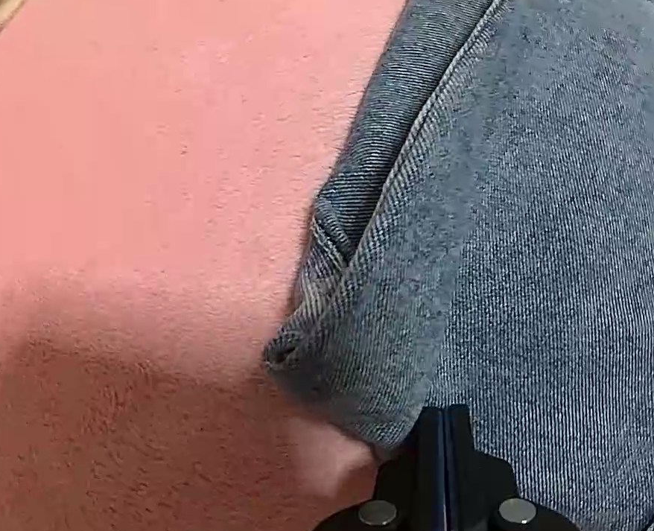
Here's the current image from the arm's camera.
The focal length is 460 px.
dist the jeans located at [618, 220] to the surface at [542, 194] (cm) ... 2.8
Euclidean the surface at [637, 517]–the surface at [476, 349] (cm) ... 8.3
the jeans located at [618, 220] depth (cm) ... 12.5
the surface at [350, 529] z-depth (cm) ... 6.8
range the surface at [350, 529] to the surface at [485, 264] (cm) ... 8.4
the surface at [485, 264] depth from viewpoint (cm) ... 12.5
depth at the surface at [637, 517] (cm) ... 10.7
camera-to-surface at [476, 349] distance (cm) ... 12.1
